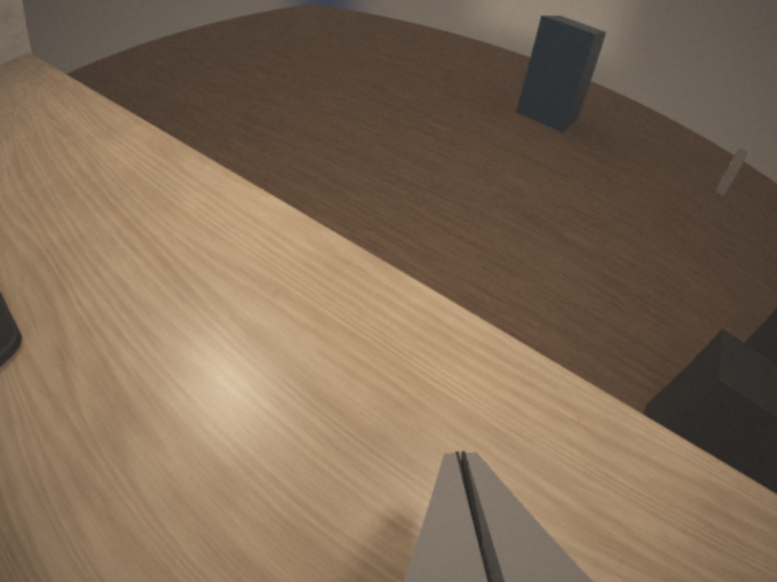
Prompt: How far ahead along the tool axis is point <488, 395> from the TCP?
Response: About 0.066 m, forward only.

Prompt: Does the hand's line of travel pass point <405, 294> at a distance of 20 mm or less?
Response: No

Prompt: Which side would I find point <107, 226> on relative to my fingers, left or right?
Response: It's left for point <107, 226>.

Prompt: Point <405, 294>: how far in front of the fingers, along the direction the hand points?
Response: Estimated 0.110 m.

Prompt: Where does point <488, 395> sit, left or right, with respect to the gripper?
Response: I'm going with right.

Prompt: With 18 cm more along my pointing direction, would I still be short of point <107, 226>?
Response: No

